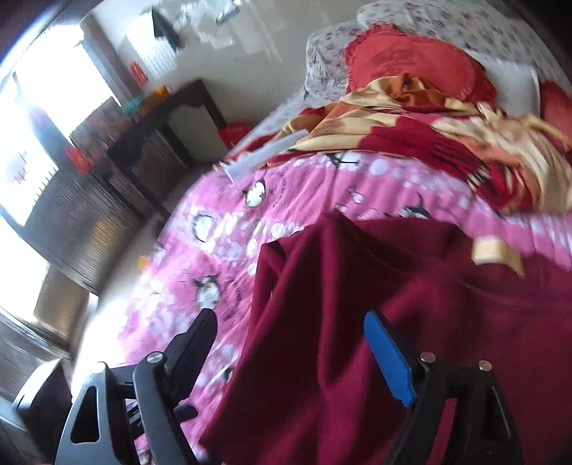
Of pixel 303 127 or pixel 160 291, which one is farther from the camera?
pixel 303 127

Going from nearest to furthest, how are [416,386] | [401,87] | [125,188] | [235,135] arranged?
[416,386] < [401,87] < [235,135] < [125,188]

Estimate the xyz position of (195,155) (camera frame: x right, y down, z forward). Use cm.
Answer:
(-93.4, -99.8, 194.1)

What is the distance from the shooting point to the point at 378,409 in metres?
0.105

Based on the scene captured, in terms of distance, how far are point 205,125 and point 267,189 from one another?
1.705 metres

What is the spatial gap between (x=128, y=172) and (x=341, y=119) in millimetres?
1235

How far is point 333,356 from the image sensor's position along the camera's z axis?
0.432 feet

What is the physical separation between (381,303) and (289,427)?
11.7 centimetres

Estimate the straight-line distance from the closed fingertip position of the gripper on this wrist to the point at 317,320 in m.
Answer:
0.032

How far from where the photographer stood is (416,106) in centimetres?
27.7

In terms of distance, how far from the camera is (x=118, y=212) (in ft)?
5.256

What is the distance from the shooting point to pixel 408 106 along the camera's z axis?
27.7 cm

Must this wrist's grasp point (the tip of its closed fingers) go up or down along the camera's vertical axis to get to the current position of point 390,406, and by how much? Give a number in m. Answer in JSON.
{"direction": "down", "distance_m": 0.060}

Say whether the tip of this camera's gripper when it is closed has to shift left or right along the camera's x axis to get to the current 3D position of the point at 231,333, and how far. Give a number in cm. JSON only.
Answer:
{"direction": "left", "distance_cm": 5.8}

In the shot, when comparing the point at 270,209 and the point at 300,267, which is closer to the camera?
the point at 300,267

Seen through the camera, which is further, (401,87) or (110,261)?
(110,261)

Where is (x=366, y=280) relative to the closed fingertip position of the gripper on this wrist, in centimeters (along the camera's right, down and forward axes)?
(5.1, -1.9, 0.9)

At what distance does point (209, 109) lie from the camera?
129.0 centimetres

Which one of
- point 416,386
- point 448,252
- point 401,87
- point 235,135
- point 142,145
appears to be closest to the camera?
point 416,386

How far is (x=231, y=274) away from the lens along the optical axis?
0.246 m

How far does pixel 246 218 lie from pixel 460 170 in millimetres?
250

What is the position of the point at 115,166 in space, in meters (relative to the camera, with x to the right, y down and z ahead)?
(-0.955, -0.484, 0.874)

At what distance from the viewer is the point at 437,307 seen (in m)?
0.106

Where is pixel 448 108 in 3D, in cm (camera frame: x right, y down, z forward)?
(28.3, -25.6, 24.5)

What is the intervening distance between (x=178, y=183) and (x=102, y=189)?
0.805 meters

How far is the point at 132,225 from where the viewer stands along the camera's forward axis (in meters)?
1.751

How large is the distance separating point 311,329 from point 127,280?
6.347ft
